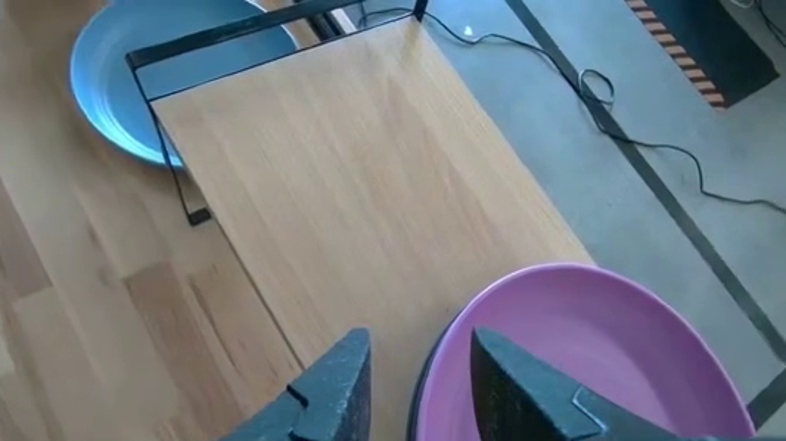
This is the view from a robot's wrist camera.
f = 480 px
- Quick check: fingertips to the purple plate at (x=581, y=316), along the approach axis, how far?
- 149 mm
- how far sideways is the purple plate from the tool tip
- Right: 104 mm
